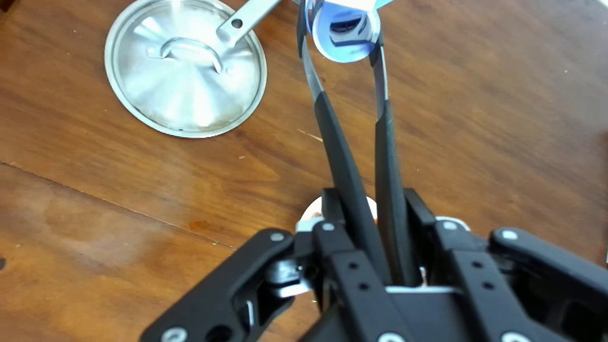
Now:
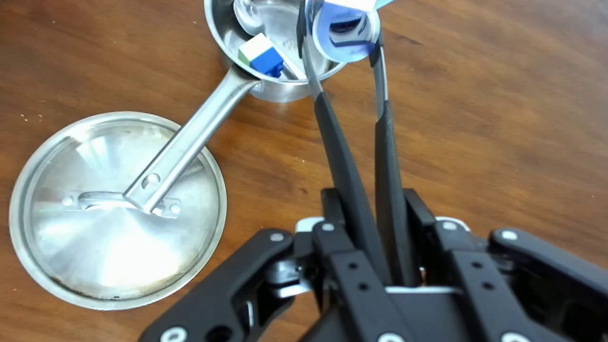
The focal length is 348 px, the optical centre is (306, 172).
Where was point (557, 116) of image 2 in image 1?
[514, 62]
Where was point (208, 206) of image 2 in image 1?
[252, 77]
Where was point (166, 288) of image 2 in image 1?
[217, 129]
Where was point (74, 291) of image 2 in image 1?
[150, 119]
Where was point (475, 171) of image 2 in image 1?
[450, 90]
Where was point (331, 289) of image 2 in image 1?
on the gripper
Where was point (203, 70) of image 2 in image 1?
out of view
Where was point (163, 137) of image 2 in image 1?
[221, 18]
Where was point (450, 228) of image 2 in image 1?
on the gripper
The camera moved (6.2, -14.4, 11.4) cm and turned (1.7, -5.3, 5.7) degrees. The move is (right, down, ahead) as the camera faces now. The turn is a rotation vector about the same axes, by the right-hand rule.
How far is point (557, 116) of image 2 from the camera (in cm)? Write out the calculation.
Same point in image 1: (514, 62)
Lens distortion: small
Without the rotation = (514, 62) rotated by (-1.7, 5.3, -5.7) degrees = (545, 44)
Shift in y = 44 - 116 = -72 px
Pixels from centre = 44 - 172 = -128 px
Depth = (focal length × move down - pixels from centre × move ahead) / shift = (348 × (-14.4) - (-128) × 11.4) / (-72) = (-5011.2 - (-1459.2)) / (-72) = -3552 / (-72) = 49.3 cm
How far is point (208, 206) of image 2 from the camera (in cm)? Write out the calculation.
Same point in image 1: (252, 77)
Lens distortion: small
Without the rotation = (252, 77) rotated by (-1.7, 5.3, -5.7) degrees = (276, 93)
Shift in y = 93 - 206 = -113 px
Pixels from centre = 93 - 172 = -79 px
Depth = (focal length × move down - pixels from centre × move ahead) / shift = (348 × (-14.4) - (-79) × 11.4) / (-113) = (-5011.2 - (-900.6)) / (-113) = -4110.6 / (-113) = 36.4 cm
